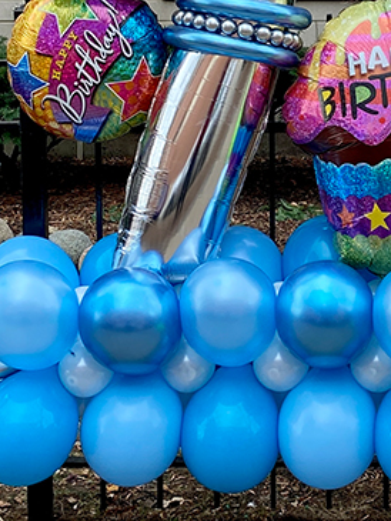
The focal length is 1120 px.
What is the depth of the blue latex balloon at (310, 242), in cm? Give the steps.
Opposite edges: (282, 255), (334, 237)
True size ≈ 15.6 cm
Size in the image = √((334 - 282)² + (255 - 237)²) = 55 px
Distance = focal length × true size / size in the image = 1120 × 15.6 / 55 = 317.7 cm
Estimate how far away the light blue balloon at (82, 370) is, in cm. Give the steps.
Opposite edges: (66, 355), (100, 392)
True size ≈ 12.9 cm
Size in the image = √((100 - 66)² + (392 - 355)²) = 50 px
Distance = focal length × true size / size in the image = 1120 × 12.9 / 50 = 289.0 cm
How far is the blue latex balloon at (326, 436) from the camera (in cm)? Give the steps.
Opposite edges: (326, 368), (326, 489)
True size ≈ 29.9 cm
Size in the image = 489 - 368 = 121 px
Distance = focal length × true size / size in the image = 1120 × 29.9 / 121 = 276.8 cm
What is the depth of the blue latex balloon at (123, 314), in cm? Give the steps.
Opposite edges: (131, 267), (130, 374)
True size ≈ 26.2 cm
Size in the image = √((131 - 130)² + (374 - 267)²) = 107 px
Distance = focal length × true size / size in the image = 1120 × 26.2 / 107 = 274.2 cm
